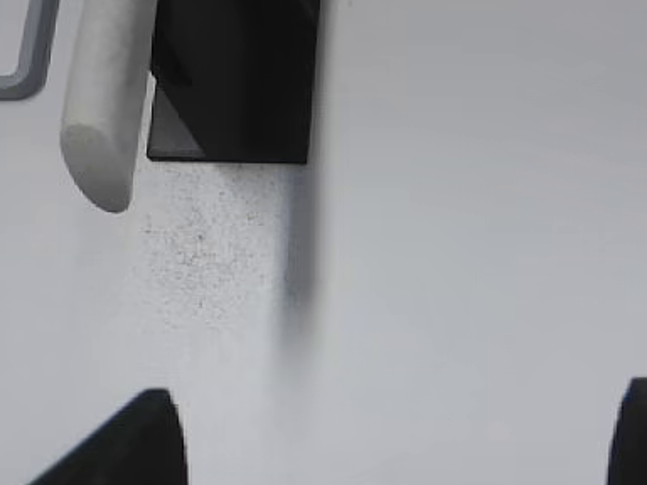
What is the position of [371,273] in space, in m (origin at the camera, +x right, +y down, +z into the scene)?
(0.022, 0.014, 0.378)

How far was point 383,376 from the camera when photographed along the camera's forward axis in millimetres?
362

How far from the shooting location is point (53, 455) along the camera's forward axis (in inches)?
14.62

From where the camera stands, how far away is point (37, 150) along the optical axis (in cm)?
42.4

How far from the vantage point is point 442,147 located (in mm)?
395

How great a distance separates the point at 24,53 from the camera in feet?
1.429

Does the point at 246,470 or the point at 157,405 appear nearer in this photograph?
the point at 157,405

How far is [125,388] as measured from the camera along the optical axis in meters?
0.377

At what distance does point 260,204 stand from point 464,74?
0.389ft

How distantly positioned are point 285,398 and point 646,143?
0.205m

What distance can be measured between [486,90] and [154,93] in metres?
0.164

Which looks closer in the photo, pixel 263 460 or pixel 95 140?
pixel 95 140

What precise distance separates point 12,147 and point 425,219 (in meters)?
0.205

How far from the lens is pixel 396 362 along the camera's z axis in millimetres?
363

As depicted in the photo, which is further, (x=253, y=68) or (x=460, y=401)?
(x=253, y=68)

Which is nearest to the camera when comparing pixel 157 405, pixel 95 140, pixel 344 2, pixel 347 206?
pixel 157 405

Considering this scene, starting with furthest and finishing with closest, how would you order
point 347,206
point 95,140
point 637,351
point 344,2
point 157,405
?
1. point 344,2
2. point 347,206
3. point 637,351
4. point 95,140
5. point 157,405

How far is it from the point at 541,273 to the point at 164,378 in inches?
6.91

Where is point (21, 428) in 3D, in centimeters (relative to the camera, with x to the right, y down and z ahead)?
(-13.1, 8.2, 37.7)

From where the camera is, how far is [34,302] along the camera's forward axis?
0.396 metres

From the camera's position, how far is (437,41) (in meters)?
0.415

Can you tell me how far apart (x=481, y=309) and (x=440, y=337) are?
0.023 m

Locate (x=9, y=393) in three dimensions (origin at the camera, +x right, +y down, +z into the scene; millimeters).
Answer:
(-138, 67, 383)
